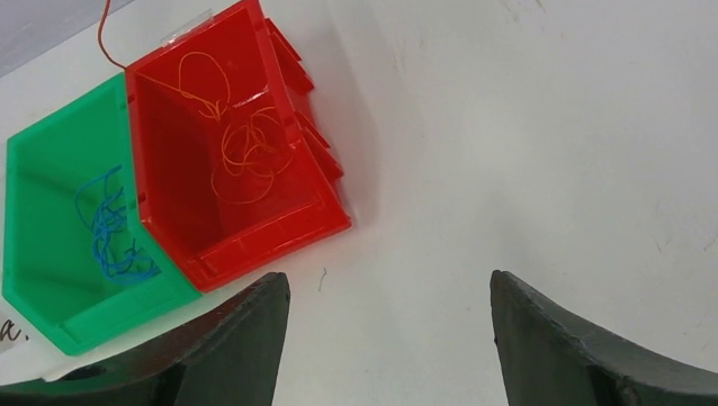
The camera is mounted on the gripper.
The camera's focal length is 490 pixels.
How far is the surface at <308, 246> away from the surface at <708, 321> in cm? Format: JSON
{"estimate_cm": 25.3}
How far is the surface at <135, 45> away from the surface at <290, 69> in cm? Format: JSON
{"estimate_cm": 24.9}
How far is the surface at <594, 351> away from the surface at <181, 153> in cm? Format: JSON
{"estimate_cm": 36.1}
What distance is the surface at <708, 321> from the camera at in cm? Format: JSON
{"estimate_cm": 24.4}
As seen in the photo, which lies farther from the camera: the surface at <290, 69> or the surface at <206, 348>? Format: JSON
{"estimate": "surface at <290, 69>"}
How much extra depth does the surface at <135, 45> have over the surface at <308, 246> in cm? Format: JSON
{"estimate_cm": 17.6}
What depth does the camera see the surface at <181, 153> at in cm? Format: JSON
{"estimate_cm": 38.8}
